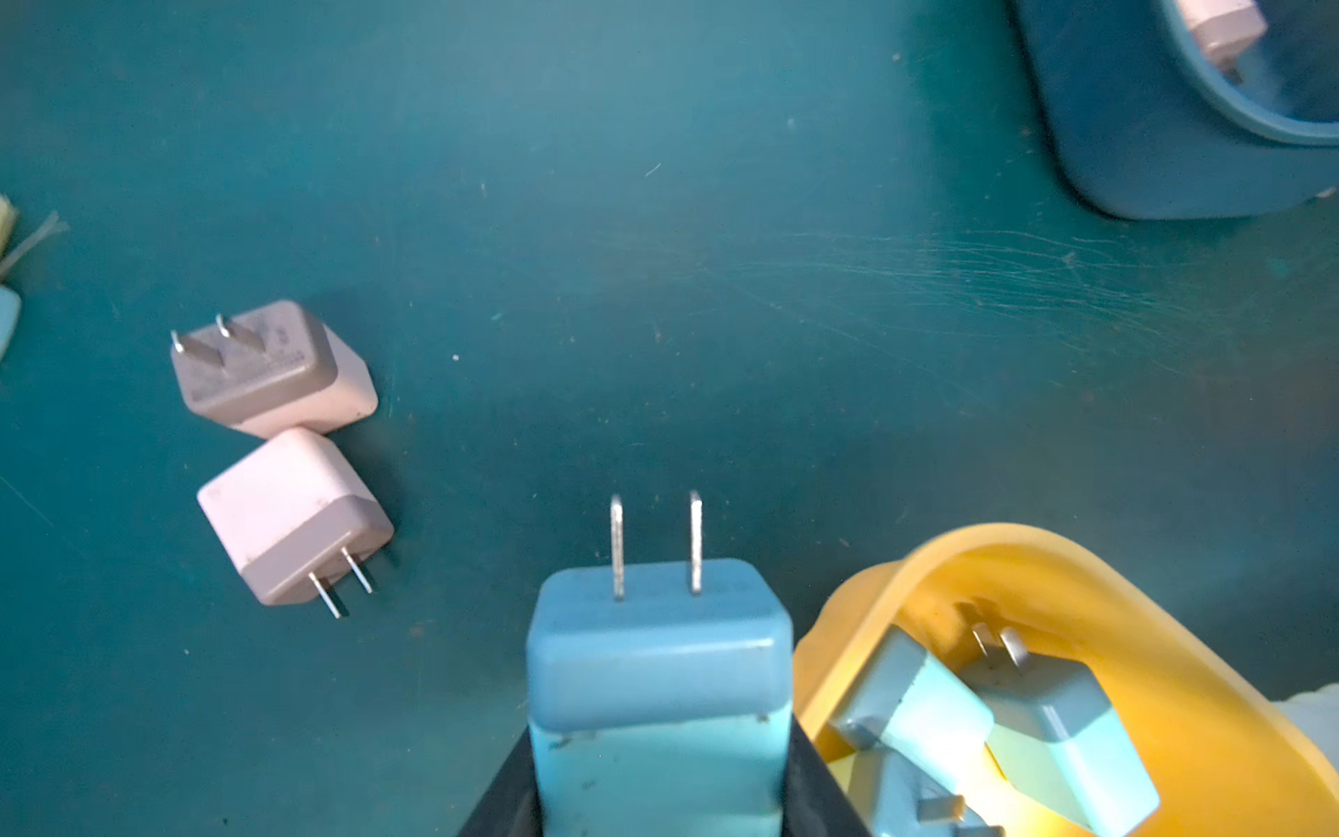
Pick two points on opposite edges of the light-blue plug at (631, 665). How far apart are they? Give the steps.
True span ≈ 3.9 cm
Opposite edges: (527, 665), (790, 665)
Span in pixels = 790 − 527 = 263 px
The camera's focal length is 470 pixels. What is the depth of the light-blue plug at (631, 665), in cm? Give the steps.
Distance = focal length × true span / span in pixels = 470 × 3.9 / 263 = 7.0 cm
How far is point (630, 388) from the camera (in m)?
0.197
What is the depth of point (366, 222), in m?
0.202
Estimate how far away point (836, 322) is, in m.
0.210
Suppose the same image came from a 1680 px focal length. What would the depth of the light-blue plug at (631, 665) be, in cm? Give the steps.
Distance = focal length × true span / span in pixels = 1680 × 3.9 / 263 = 24.9 cm
